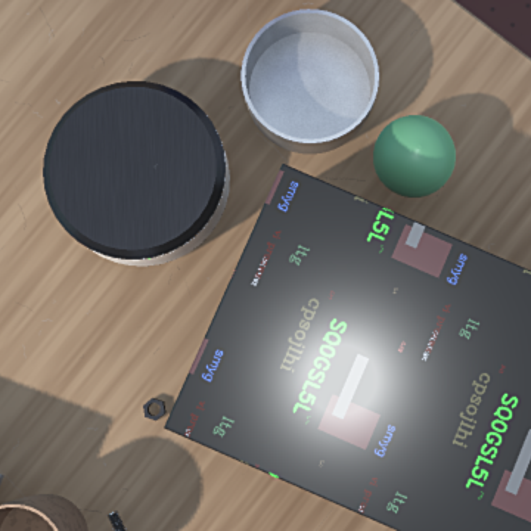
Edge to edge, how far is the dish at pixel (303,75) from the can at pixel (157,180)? 1.9 cm
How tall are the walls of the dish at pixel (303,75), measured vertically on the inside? 2.5 cm
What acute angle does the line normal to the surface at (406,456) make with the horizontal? 90°
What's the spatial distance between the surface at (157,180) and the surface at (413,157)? 11.9 cm
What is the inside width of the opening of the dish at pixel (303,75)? 6.2 cm
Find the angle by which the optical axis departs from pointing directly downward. 7°
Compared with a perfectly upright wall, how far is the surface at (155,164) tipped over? 90°
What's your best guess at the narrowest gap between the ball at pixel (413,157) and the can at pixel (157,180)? 7.0 cm
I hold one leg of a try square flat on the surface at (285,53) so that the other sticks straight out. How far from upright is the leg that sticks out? 0°
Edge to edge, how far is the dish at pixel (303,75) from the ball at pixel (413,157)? 1.0 cm
